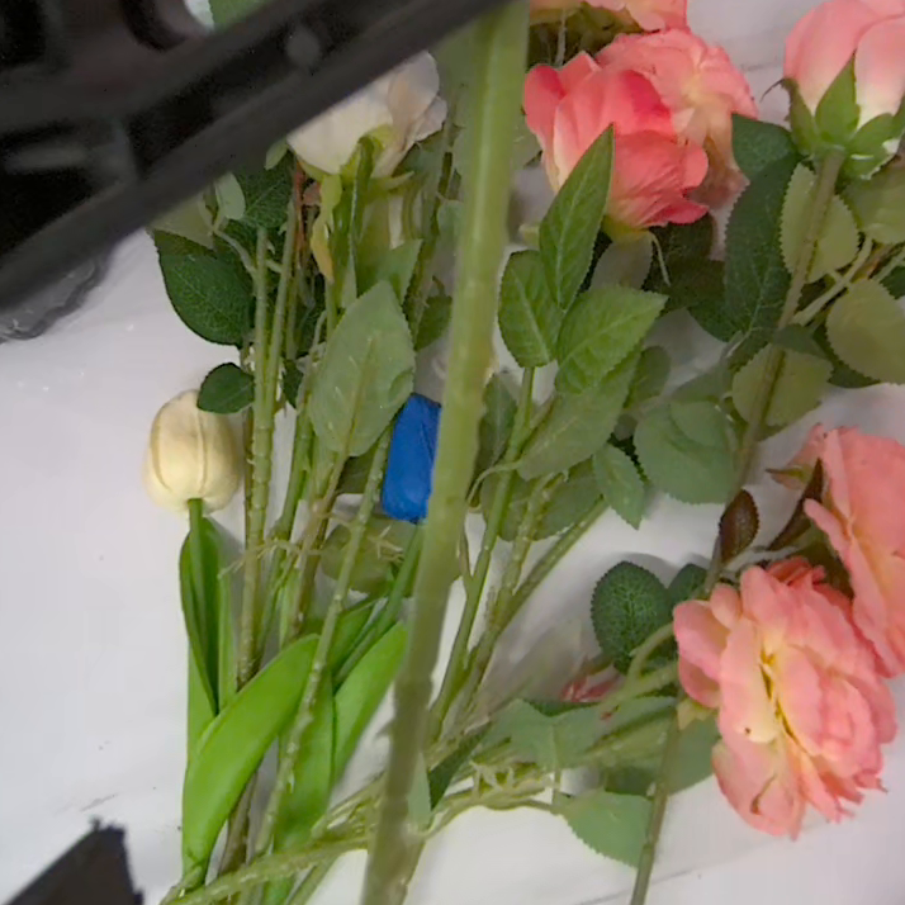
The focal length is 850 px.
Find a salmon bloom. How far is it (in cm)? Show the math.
Location: (777, 663)
Opposite edges: (717, 724), (874, 662)
Size in pixels = sqrt((874 - 717)^2 + (724 - 662)^2) = 169 px
True size: about 4.8 cm
Distance = focal length * true size / size in pixels = 850 * 4.8 / 169 = 24.1 cm
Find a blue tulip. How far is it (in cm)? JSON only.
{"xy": [413, 430], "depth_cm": 31.2}
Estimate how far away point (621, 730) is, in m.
0.269
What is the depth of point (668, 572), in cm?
31.3
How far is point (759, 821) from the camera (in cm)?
25.6
